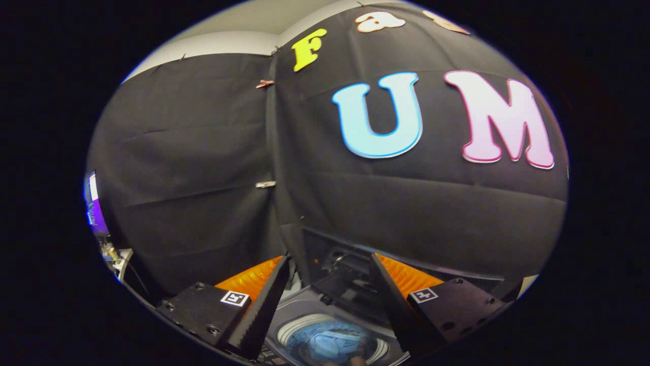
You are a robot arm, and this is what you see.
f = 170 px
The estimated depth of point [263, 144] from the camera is 0.862 m.
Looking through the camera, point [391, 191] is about 0.499 m away.
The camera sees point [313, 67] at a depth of 0.577 m.
